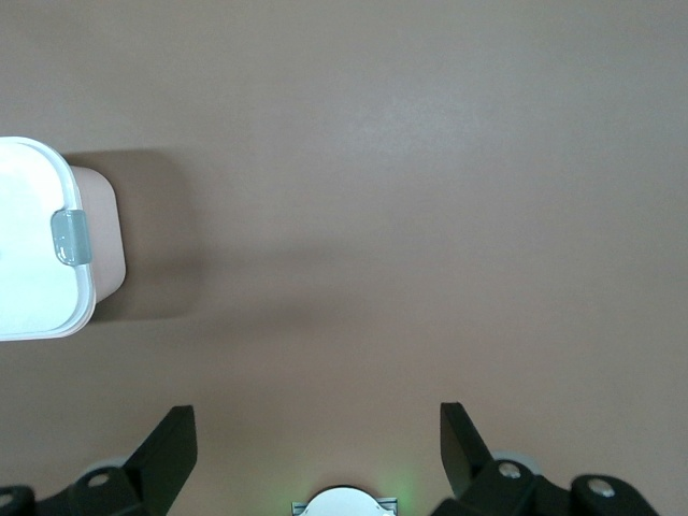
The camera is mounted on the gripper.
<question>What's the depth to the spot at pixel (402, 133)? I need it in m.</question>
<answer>0.612</answer>
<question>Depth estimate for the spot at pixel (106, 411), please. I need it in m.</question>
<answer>0.702</answer>
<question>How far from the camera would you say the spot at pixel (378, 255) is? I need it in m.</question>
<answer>0.647</answer>
